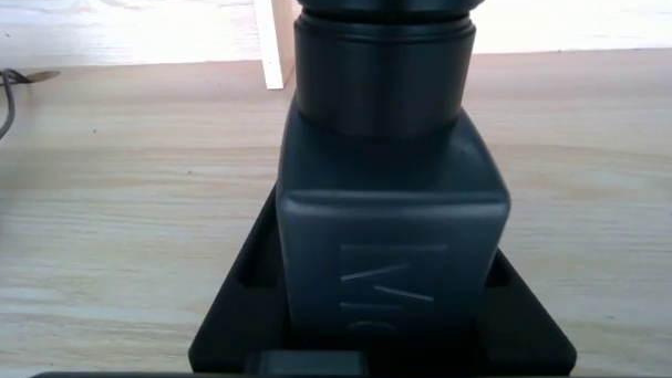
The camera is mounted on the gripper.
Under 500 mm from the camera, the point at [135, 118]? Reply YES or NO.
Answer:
YES.
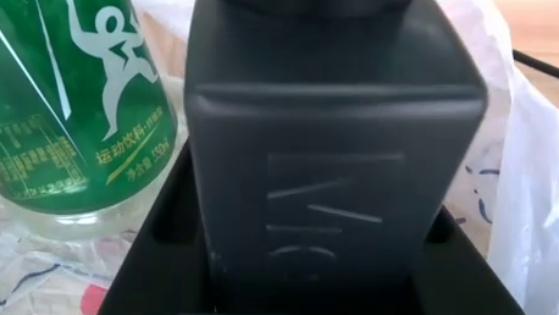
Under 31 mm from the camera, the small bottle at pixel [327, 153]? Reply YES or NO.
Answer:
NO.
